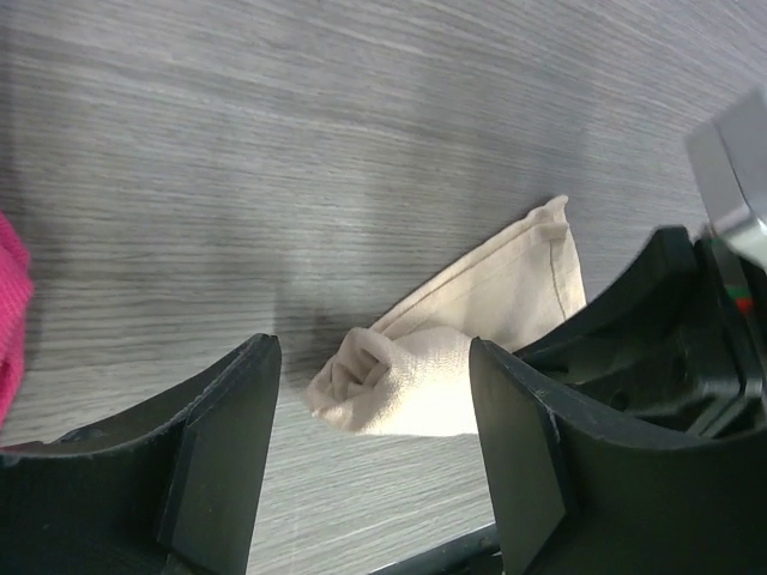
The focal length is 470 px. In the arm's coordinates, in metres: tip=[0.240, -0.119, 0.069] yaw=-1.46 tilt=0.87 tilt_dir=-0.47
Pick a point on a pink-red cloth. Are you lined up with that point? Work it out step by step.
Pink-red cloth: pixel (14, 256)
Spot straight below the gripper: (299, 312)
Error right in the picture: about -0.091 m
Error up in the picture: about 0.030 m
Picture right, in the arm's axes = (cos(yaw), sin(yaw)) = (cos(-1.46), sin(-1.46)) = (0.111, -0.994)
Picture up, in the arm's axes = (-sin(yaw), cos(yaw)) = (0.994, 0.111)
Move = error right * picture right + error up * picture up = -0.091 * (0.111, -0.994) + 0.030 * (0.994, 0.111) = (0.020, 0.094) m
New position = tip + move = (0.240, -0.119) + (0.020, 0.094) = (0.260, -0.025) m
Length of the move = sqrt(0.020^2 + 0.094^2) = 0.096 m
Lined up (within 0.02 m)? 0.096 >= 0.02, so no
